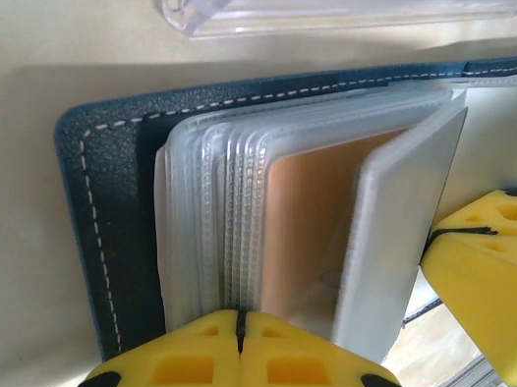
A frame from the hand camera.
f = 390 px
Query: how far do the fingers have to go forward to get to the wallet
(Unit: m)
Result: 0.011
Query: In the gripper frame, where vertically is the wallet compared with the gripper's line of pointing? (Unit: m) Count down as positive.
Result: -0.032
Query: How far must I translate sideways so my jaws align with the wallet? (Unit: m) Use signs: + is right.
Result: 0.040
